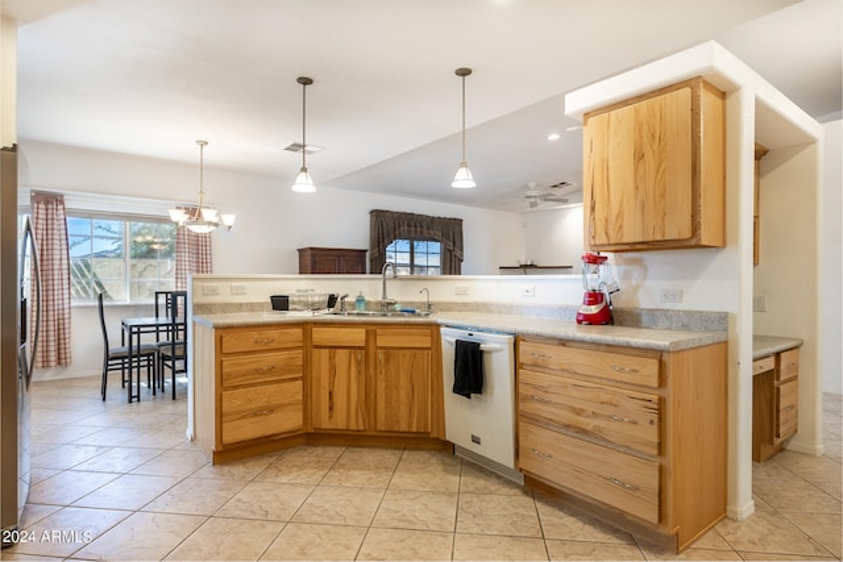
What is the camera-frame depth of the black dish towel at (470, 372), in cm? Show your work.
Edge pixels: (470, 340), (467, 398)
True span across the line of sight ≈ 33.4 cm
Apparent span = √((470 - 467)² + (398 - 340)²) = 58 px
Focal length ≈ 450 px
Depth = focal length · true span / apparent span = 450 · 33.4 / 58 = 259.1 cm
